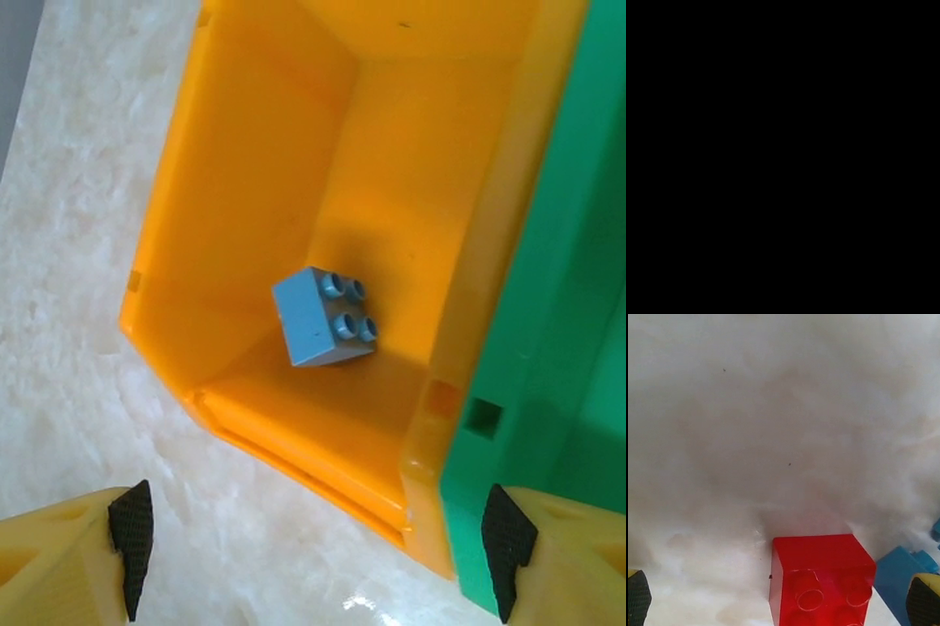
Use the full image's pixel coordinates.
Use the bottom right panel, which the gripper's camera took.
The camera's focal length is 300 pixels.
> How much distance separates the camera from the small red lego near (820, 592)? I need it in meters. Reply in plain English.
The distance from the camera to the small red lego near (820, 592) is 0.093 m.
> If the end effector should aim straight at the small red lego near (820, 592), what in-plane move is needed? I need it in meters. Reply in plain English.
To line the gripper up with the small red lego near (820, 592), it should move 0.014 m to the right and 0.001 m down.
